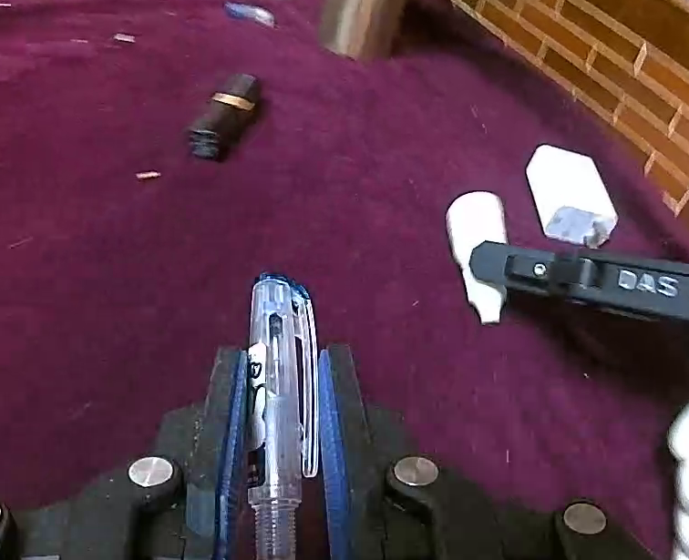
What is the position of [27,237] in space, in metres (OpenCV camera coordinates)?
(-0.143, -0.017, 0.224)

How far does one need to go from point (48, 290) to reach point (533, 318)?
22.9 cm

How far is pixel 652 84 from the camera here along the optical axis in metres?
0.818

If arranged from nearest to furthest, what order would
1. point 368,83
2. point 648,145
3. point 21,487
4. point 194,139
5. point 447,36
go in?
point 21,487
point 194,139
point 368,83
point 447,36
point 648,145

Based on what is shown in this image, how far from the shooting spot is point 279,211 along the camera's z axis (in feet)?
0.913

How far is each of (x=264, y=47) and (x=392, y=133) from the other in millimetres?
124

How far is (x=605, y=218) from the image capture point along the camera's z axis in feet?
1.029

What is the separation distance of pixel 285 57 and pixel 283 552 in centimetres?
35.9

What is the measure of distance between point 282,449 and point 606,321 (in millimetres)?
244

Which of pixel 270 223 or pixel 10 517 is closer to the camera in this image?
pixel 10 517

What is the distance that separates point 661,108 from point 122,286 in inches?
36.51

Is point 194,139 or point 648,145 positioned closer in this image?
point 194,139

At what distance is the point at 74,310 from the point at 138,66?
202 mm

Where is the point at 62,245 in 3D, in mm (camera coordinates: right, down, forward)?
(-125, -14, 227)

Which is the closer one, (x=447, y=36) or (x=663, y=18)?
(x=447, y=36)

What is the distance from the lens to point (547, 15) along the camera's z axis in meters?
0.940

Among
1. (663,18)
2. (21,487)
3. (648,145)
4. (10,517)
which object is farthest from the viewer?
(648,145)

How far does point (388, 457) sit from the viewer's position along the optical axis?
0.281ft

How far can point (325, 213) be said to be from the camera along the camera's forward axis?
11.25 inches

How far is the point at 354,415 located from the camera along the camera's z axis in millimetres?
95

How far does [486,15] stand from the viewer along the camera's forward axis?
1.069m

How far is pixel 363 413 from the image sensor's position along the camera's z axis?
0.096 m

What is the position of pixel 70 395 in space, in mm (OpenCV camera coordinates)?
(-99, 45, 185)
